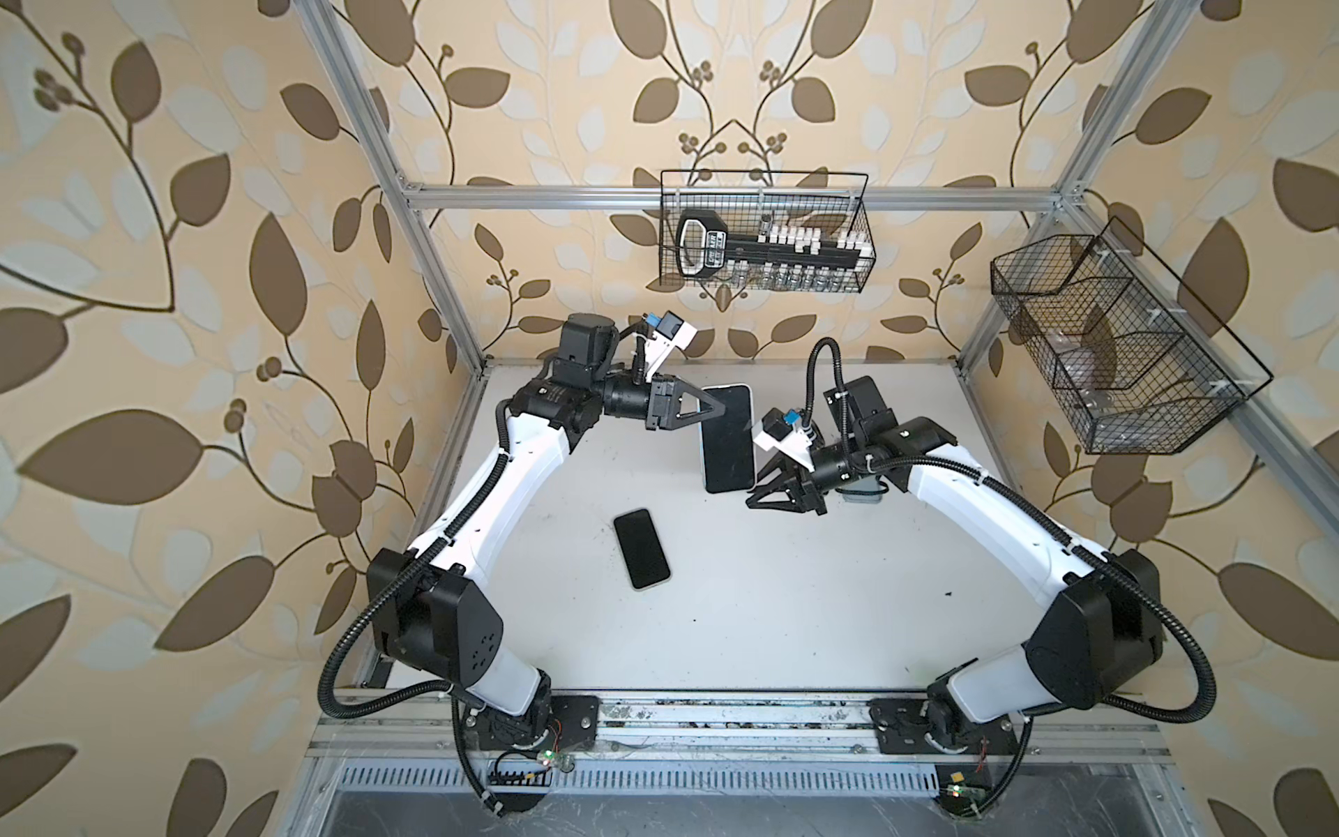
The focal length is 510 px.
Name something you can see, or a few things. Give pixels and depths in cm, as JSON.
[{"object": "aluminium base rail", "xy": [808, 727], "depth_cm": 76.0}, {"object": "black tool in basket", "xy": [705, 245], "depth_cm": 84.8}]
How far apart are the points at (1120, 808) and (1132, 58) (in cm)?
106.9
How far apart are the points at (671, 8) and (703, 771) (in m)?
1.08
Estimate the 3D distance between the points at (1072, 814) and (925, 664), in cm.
23.2
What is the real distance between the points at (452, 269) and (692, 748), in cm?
98.6
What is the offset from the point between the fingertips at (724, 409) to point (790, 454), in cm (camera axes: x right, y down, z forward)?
8.4, 5.7, -0.9
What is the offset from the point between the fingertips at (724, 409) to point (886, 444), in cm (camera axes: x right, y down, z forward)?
17.8, 4.0, -8.7
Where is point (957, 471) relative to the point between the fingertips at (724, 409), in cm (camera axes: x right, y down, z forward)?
23.1, 6.5, -13.9
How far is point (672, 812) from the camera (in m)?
0.69
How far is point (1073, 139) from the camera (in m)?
0.86
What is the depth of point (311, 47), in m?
0.75
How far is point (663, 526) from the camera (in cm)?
94.5
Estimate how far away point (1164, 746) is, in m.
0.74
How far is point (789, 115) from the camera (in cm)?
84.0
